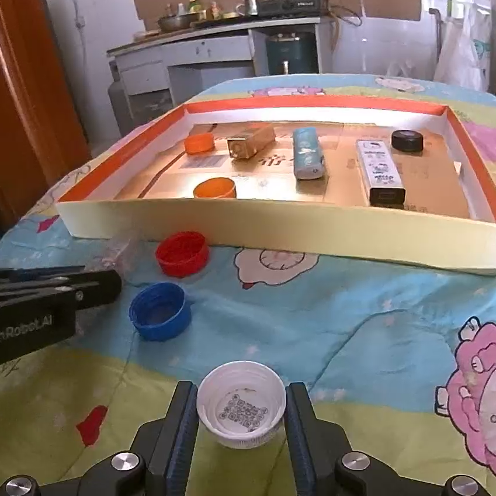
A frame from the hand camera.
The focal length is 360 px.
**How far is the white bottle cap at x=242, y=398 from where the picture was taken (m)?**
0.119 m

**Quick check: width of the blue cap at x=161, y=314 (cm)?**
2.9 cm

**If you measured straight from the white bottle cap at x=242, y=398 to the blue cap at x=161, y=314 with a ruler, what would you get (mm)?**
79 mm

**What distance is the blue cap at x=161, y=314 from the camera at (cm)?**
18.0 cm

